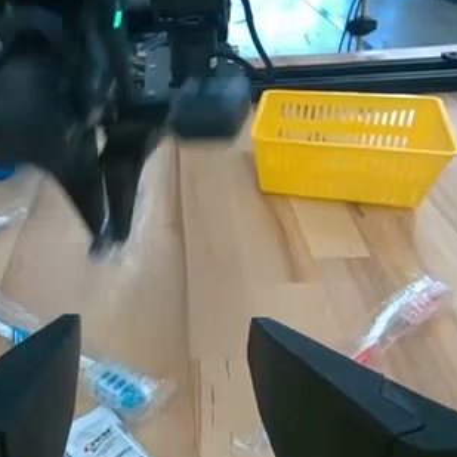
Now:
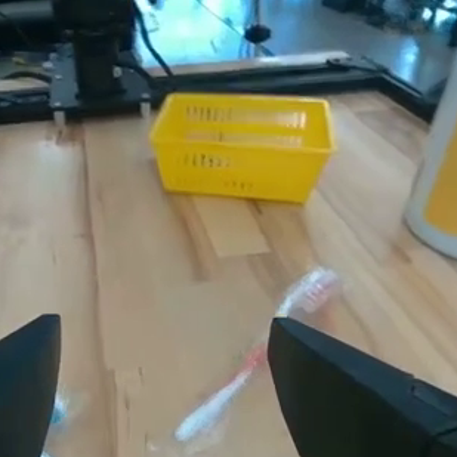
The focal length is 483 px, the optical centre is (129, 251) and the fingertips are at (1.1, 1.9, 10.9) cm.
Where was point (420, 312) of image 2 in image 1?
out of view
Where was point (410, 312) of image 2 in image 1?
out of view
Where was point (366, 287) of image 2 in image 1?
out of view
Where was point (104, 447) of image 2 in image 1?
[187, 435]
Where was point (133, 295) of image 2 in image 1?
[223, 289]
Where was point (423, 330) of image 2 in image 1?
out of view
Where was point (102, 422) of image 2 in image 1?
[187, 410]
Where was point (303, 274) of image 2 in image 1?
[408, 283]
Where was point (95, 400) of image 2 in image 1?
[181, 386]
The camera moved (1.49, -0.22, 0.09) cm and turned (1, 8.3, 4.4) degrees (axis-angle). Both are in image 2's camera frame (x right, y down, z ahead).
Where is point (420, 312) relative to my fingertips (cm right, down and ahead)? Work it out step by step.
Match in image 1: out of view, so can't triangulate
Depth by eye ≈ 30.9 cm
Right of the camera ≈ 18.9 cm
Down from the camera ≈ 4.0 cm
Offset = (right, down, depth) - fingertips = (18.9, 4.0, 30.9) - (1.1, 1.9, 10.9) = (17.8, 2.1, 20.0) cm
Would closing now pinch that exact spot? no
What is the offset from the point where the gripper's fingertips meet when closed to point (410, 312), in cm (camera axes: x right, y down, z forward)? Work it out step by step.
Match in image 1: out of view, so can't triangulate
Depth by eye ≈ 31.0 cm
Right of the camera ≈ 18.3 cm
Down from the camera ≈ 4.0 cm
Offset = (right, down, depth) - fingertips = (18.3, 4.0, 31.0) - (1.1, 1.9, 10.9) = (17.2, 2.1, 20.1) cm
Would closing now pinch that exact spot? no
